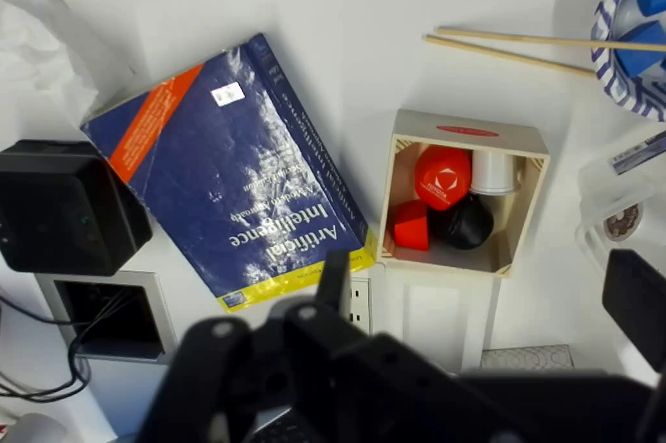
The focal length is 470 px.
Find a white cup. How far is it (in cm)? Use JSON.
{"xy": [494, 170], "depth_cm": 42.0}
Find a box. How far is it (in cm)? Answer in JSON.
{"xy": [416, 122], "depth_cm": 41.1}
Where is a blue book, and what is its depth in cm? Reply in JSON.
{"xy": [223, 178], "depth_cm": 43.6}
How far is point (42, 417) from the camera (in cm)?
70.5
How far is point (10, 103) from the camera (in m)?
0.448
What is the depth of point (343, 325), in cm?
11.0
